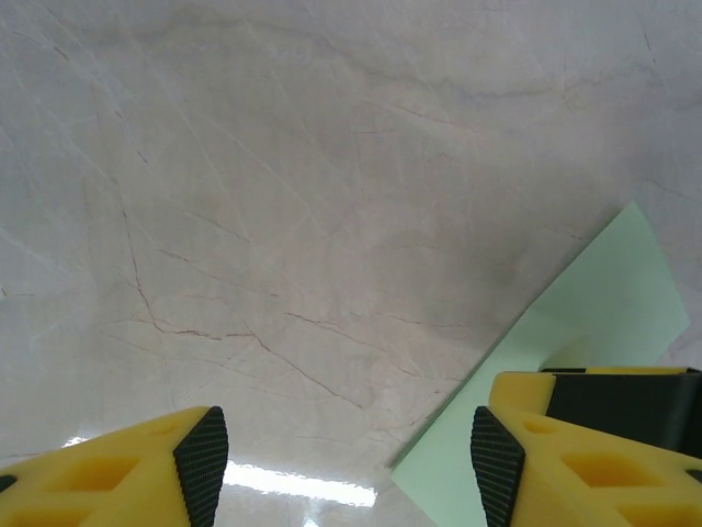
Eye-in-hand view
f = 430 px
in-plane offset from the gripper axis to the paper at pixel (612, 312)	Right: 5.9 inches, then down: 2.3 inches
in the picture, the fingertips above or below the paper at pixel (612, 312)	Below
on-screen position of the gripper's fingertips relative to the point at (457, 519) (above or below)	Above
